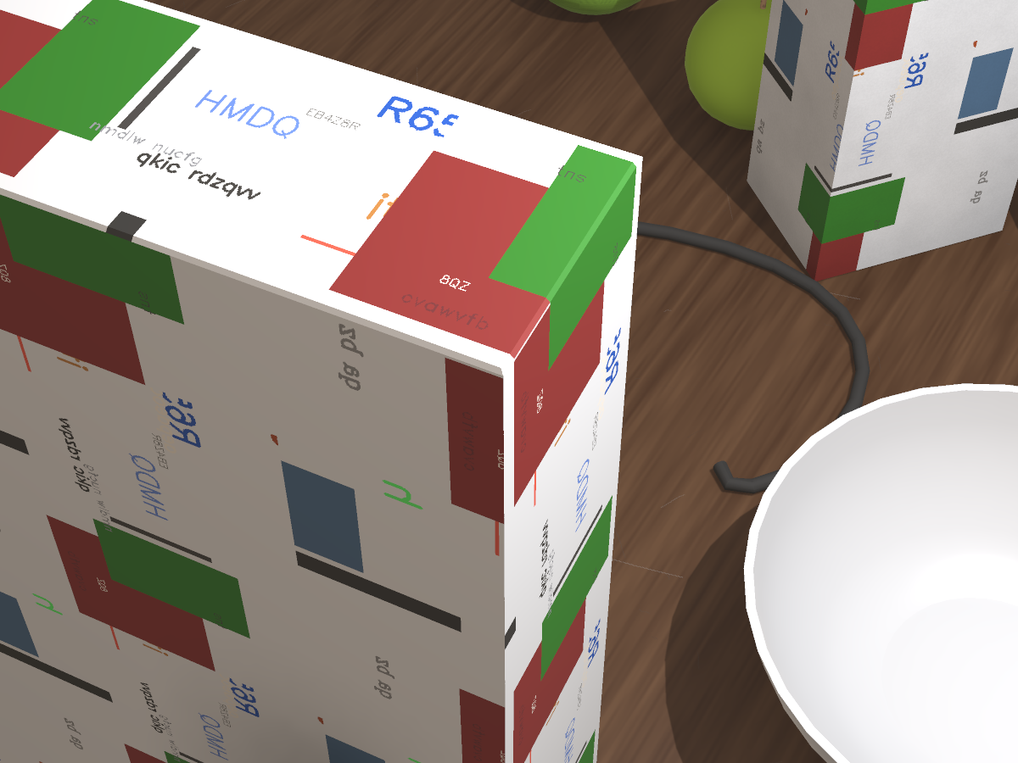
(1) Compare the depth of point 398,717 and point 856,200. Which is farther?
A. point 856,200
B. point 398,717
Solution: A.
(2) Compare the depth of point 937,497 and point 385,114. Which is farther?
A. point 385,114
B. point 937,497
Solution: B.
(3) If you measured straight from point 385,114 to point 398,717 with a ruler, what would you get?
A. 88 millimeters
B. 35 millimeters
C. 55 millimeters
D. 140 millimeters
Solution: D.
(4) Judging from the image, how far is point 856,200 from point 17,335?
A. 423 millimeters
B. 3924 millimeters
C. 888 millimeters
D. 1867 millimeters
Solution: A.
(5) What's the depth of point 17,335 in this frame?
A. 625 millimeters
B. 188 millimeters
C. 343 millimeters
D. 1141 millimeters
Solution: C.
(6) From where this photo was taken, how far away is point 30,47?
A. 336 millimeters
B. 534 millimeters
Solution: A.
